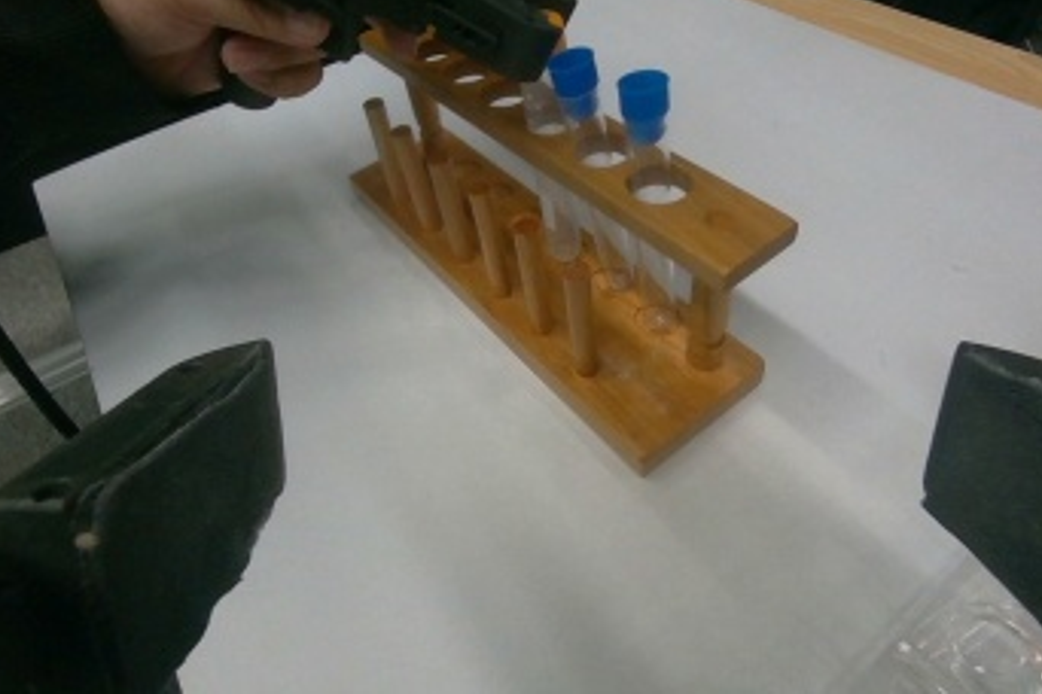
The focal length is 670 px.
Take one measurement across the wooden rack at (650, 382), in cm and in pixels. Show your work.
True size ~ 20.9 cm
Edge pixels: (420, 57), (755, 385)
Size in pixels = sqrt((755 - 420)**2 + (385 - 57)**2) = 469 px
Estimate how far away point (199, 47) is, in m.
0.268
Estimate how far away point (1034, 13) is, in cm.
136.0
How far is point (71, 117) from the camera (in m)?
0.291
